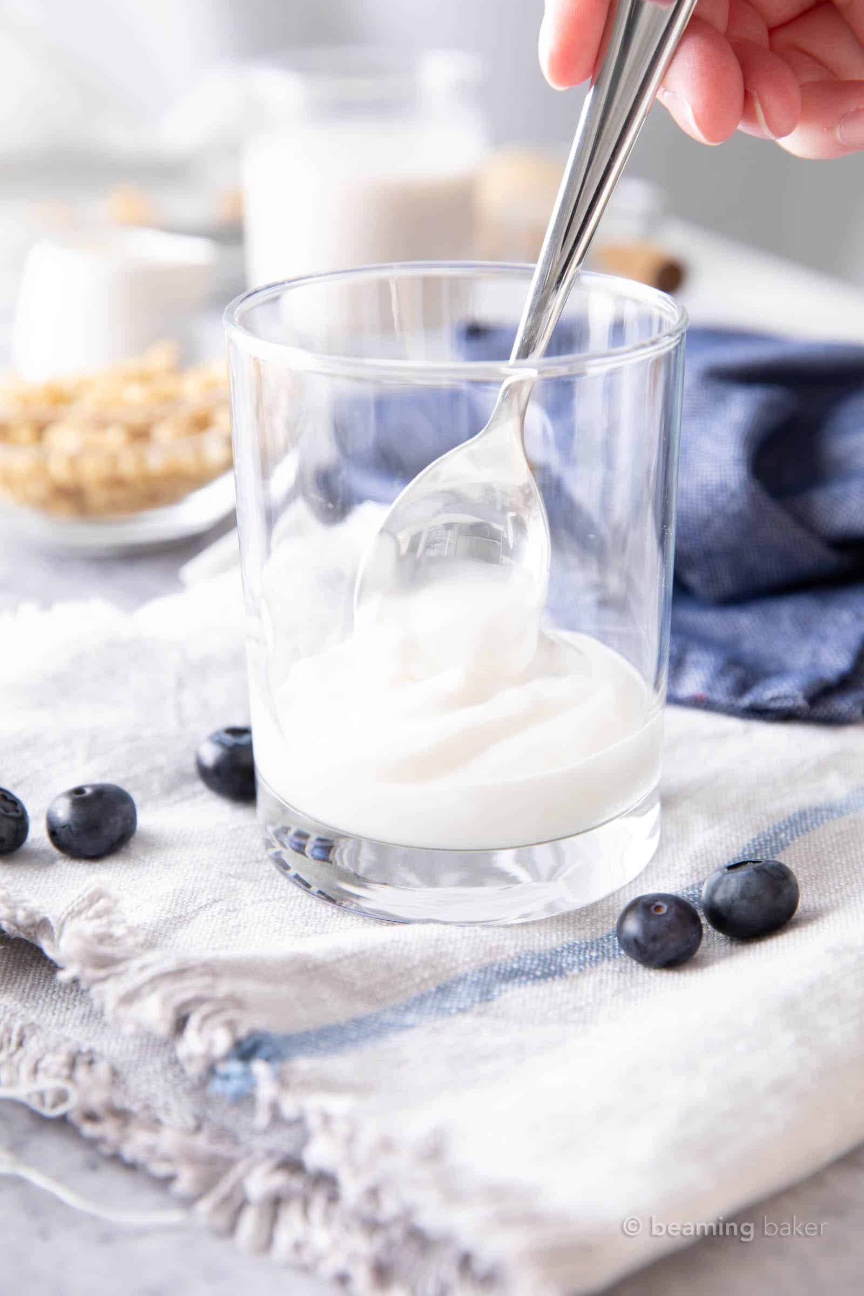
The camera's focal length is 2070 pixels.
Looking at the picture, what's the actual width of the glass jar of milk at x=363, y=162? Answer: 79 mm
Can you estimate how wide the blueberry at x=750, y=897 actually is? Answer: 16 mm
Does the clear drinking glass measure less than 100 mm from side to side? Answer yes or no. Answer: yes
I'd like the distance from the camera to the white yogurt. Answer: 343 mm
